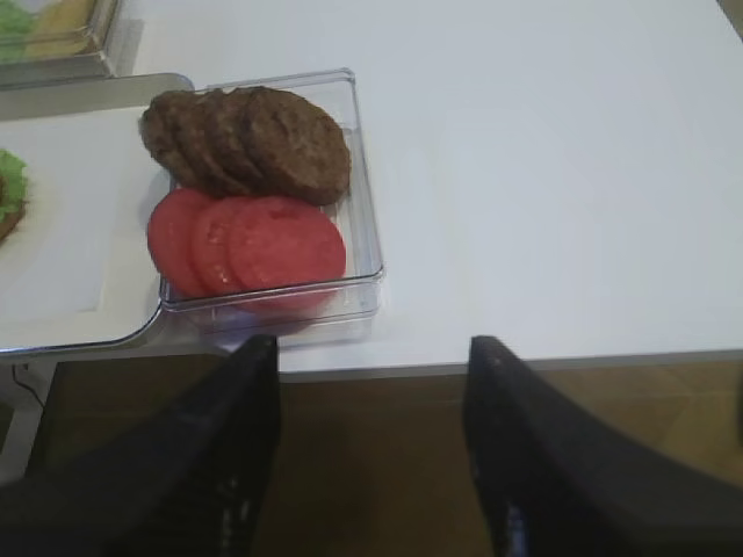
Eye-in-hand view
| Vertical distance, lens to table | 13.0 in |
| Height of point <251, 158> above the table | 2.2 in |
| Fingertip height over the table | 8.4 in |
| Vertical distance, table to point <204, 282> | 1.9 in |
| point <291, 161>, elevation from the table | 1.9 in |
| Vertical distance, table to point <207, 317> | 0.9 in |
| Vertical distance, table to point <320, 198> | 0.9 in |
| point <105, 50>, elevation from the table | 1.8 in |
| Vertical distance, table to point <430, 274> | 0.0 in |
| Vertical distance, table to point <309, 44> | 0.0 in |
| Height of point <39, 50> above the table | 2.1 in |
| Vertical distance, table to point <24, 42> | 2.4 in |
